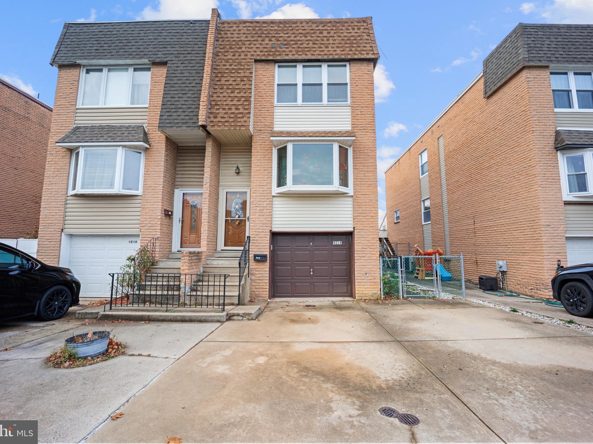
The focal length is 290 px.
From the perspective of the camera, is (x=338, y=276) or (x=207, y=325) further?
(x=338, y=276)

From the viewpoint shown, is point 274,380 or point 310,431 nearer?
point 310,431

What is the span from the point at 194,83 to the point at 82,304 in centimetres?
780

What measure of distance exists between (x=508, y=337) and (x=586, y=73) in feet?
37.2

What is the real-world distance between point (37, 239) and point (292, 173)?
909 centimetres

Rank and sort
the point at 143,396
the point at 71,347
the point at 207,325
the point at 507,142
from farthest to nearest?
1. the point at 507,142
2. the point at 207,325
3. the point at 71,347
4. the point at 143,396

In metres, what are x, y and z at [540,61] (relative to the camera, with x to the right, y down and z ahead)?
(8.57, -5.62, 9.97)

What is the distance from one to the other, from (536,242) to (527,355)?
23.6 feet

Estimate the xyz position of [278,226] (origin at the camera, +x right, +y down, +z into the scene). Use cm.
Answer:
(-60, 14, 945)

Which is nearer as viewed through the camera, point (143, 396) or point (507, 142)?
point (143, 396)

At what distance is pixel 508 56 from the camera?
35.3 feet

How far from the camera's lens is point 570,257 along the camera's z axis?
375 inches

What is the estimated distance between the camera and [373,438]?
241cm

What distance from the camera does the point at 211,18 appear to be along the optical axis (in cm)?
1035

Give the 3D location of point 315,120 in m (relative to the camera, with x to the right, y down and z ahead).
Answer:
(0.66, -3.46, 9.79)

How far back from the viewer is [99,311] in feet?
22.9

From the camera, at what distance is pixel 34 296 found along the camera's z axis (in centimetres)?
624

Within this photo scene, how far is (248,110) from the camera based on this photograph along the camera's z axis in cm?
918

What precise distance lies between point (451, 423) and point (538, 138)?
35.9ft

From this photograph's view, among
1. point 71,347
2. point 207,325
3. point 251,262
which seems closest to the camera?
point 71,347

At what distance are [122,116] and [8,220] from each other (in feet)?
23.6

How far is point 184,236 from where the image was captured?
10368 millimetres

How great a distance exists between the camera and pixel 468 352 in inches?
175
